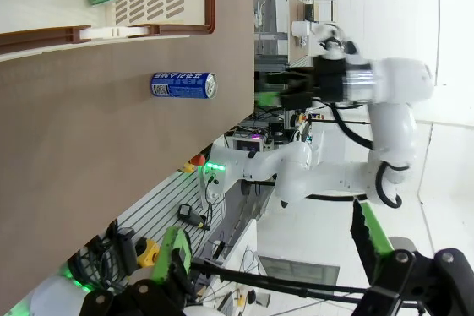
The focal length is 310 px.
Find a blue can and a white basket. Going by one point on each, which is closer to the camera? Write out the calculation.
Blue can: at (182, 86), depth ≈ 58.4 cm
White basket: at (151, 29), depth ≈ 27.2 cm
Compare the depths: 27.2 < 58.4
Answer: white basket
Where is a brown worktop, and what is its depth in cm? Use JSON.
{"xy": [84, 156], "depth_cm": 44.7}
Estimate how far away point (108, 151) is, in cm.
50.4
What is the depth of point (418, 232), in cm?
370.0
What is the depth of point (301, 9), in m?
2.67
